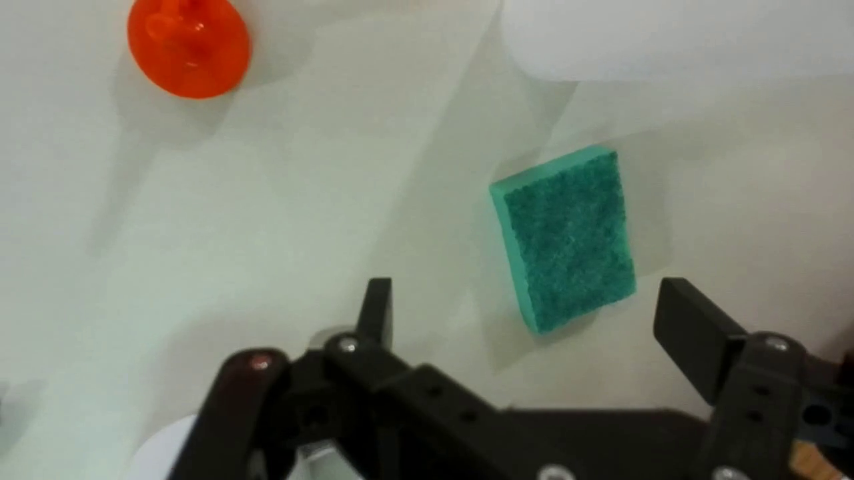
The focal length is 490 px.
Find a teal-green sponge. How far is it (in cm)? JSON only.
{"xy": [558, 201], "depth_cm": 23.3}
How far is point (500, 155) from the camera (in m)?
0.237
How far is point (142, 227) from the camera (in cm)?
20.6
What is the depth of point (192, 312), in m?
0.224
